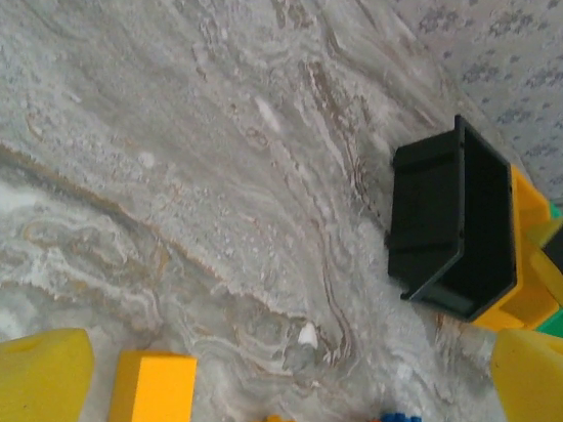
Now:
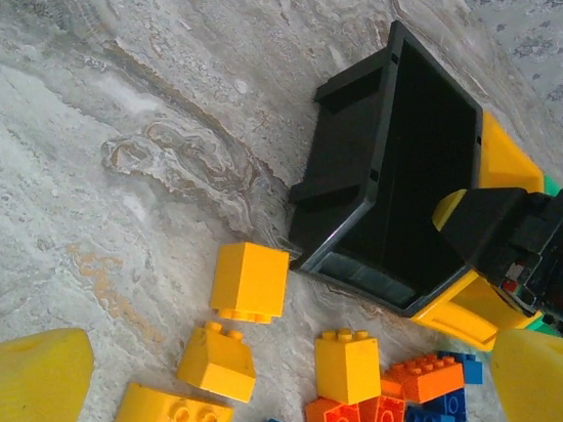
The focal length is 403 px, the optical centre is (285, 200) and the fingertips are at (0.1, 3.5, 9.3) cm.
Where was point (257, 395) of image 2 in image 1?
out of view
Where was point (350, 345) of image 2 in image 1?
out of view
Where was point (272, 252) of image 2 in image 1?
[175, 362]
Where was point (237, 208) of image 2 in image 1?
[143, 302]
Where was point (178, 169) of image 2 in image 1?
[66, 270]
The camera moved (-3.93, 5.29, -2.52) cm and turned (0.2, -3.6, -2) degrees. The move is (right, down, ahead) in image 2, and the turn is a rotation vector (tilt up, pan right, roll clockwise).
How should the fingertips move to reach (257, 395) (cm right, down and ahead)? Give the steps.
Same point in image 1: out of view, so can't triangulate
Depth by eye ~ 25.1 cm
Right of the camera ~ -1.8 cm
Down from the camera ~ 12.3 cm
Offset = (right, down, depth) - fingertips = (-1.8, 12.3, 25.1) - (0.1, 3.5, 9.3) = (-1.9, 8.8, 15.8) cm
Between the fingers? no
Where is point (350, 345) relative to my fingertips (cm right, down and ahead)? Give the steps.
Same point in image 1: out of view, so can't triangulate
Depth by eye ~ 26.5 cm
Right of the camera = (x - centre x) * depth / focal length = (350 - 285) * 26.5 / 403 = 4.3 cm
Down from the camera = (y - centre y) * depth / focal length = (345 - 200) * 26.5 / 403 = 9.5 cm
Offset = (right, down, depth) - fingertips = (4.3, 9.5, 26.5) - (0.1, 3.5, 9.3) = (4.2, 6.0, 17.2) cm
Between the fingers? no
